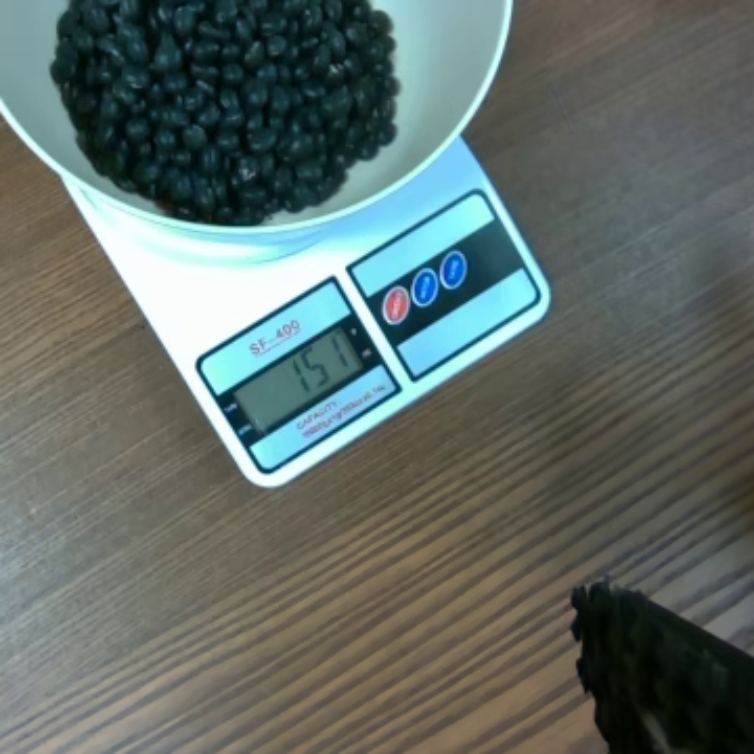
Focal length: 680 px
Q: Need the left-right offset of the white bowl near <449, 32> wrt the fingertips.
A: Right: 2.3 in
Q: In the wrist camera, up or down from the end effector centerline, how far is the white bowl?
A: Up: 3.0 in
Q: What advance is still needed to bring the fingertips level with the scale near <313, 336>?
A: About 7.4 in
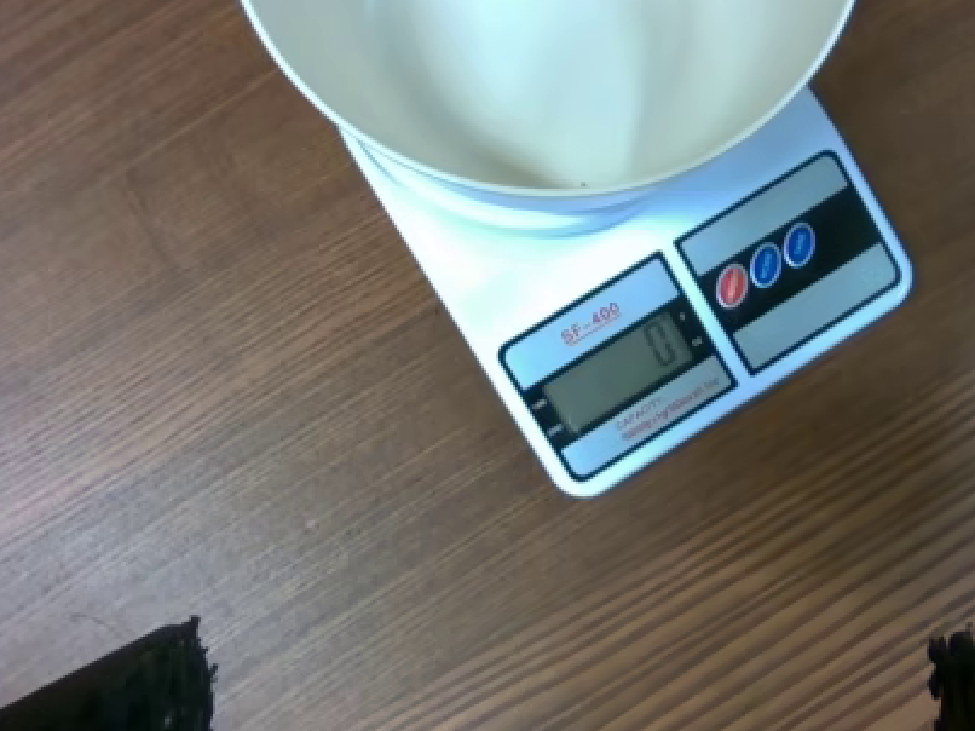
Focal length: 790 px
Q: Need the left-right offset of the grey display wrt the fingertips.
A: Right: 0.8 in
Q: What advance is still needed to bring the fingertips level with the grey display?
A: About 7.3 in
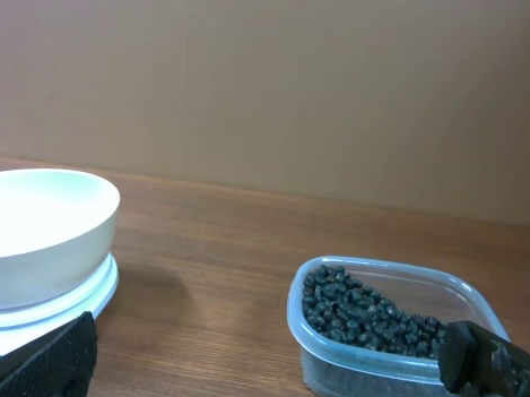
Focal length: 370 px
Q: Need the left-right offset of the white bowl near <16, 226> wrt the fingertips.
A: Left: 10.4 in
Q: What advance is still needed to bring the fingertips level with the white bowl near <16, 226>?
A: About 9.9 in
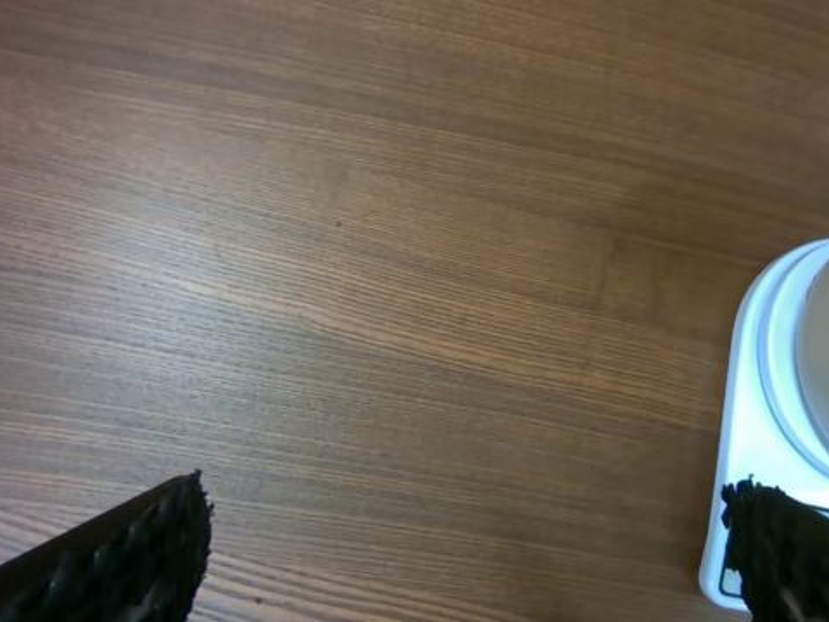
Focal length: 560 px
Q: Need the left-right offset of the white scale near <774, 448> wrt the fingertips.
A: Right: 6.4 in
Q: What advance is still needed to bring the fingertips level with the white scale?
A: About 6.8 in
